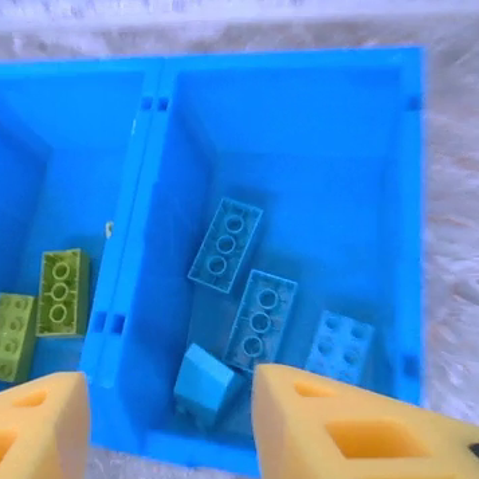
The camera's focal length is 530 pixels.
**Suppose the light blue brick @ (340, 357) slid a tiny bit right within the picture. Would its on-screen distance from the lime green brick @ (62, 317) grow?**
yes

**As the wrist camera sees it, which direction, left or right, takes the gripper away from contact with the lime green brick @ (62, 317)?**
right

**If the gripper swept sideways toward the light blue brick @ (340, 357), which of its sides, right or left, would the gripper reach first, as seen from the camera?**
left

